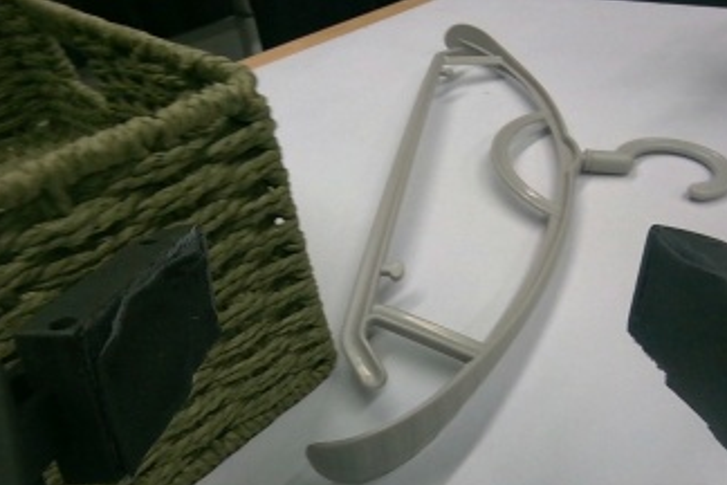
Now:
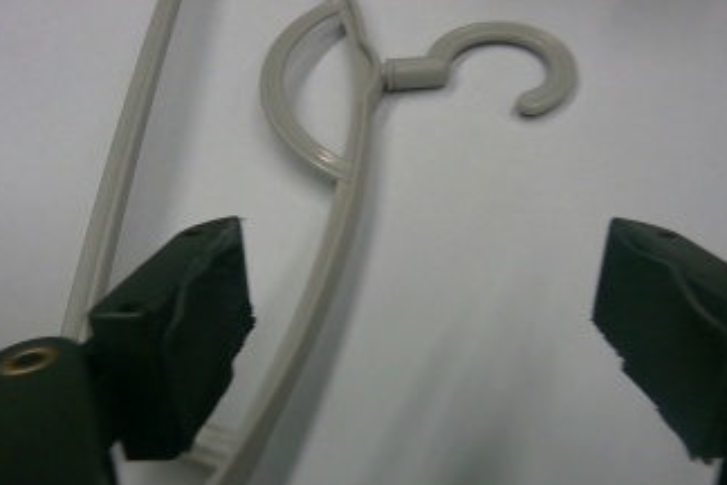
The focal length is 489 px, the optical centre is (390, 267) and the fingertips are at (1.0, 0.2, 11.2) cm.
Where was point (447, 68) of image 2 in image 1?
[631, 162]
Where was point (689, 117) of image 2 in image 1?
out of view
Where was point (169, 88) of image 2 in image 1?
[418, 151]
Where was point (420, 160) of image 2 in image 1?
[610, 216]
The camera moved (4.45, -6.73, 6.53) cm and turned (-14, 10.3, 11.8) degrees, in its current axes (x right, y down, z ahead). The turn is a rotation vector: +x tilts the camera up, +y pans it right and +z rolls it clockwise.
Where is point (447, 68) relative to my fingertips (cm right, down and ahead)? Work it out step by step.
Same point in image 1: (631, 162)
Lens distortion: small
Corrected for the turn = (631, 162) rotated by (14, -10.3, -11.8) degrees = (508, -1)
Disparity in y = -1 - 68 = -69 px
Pixels from centre = -1 - 267 = -268 px
Depth = (focal length * move down - pixels from centre * move ahead) / disparity = (489 * (-6.73) - (-268) * 6.53) / (-69) = (-3290.97 - (-1750.04)) / (-69) = -1540.93 / (-69) = 22.3 cm
Right of the camera = (x - centre x) * depth / focal length = (447 - 390) * 22.3 / 489 = 2.6 cm
Down from the camera = (y - centre y) * depth / focal length = (68 - 267) * 22.3 / 489 = -9.1 cm
From the fingertips = (right, down, depth) - fingertips = (2.6, -9.1, 22.3) - (1.0, 0.2, 11.2) = (1.6, -9.3, 11.1) cm
Between the fingers? no
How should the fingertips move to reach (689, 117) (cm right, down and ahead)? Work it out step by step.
Same point in image 1: out of view, so can't triangulate
Estimated depth: about 19.6 cm
Right of the camera = (x - centre x) * depth / focal length = (689 - 390) * 19.6 / 489 = 12.0 cm
Down from the camera = (y - centre y) * depth / focal length = (117 - 267) * 19.6 / 489 = -6.0 cm
From the fingertips = (right, down, depth) - fingertips = (12.0, -6.0, 19.6) - (1.0, 0.2, 11.2) = (11.0, -6.2, 8.4) cm
Between the fingers? no
